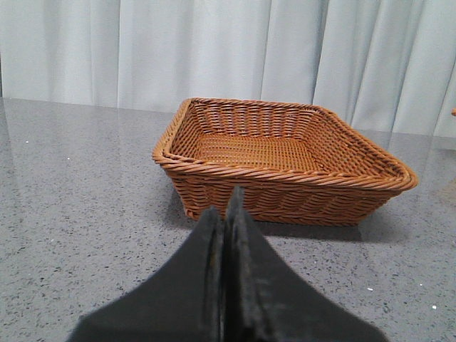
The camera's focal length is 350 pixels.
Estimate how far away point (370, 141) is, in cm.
41.8
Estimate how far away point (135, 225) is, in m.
0.322
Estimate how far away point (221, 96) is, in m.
0.775
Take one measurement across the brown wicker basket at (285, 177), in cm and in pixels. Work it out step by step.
Real span ≈ 24.0 cm
Opposite edges: (152, 156), (411, 169)
Span in pixels = √((411 - 152)² + (169 - 156)²) = 259 px
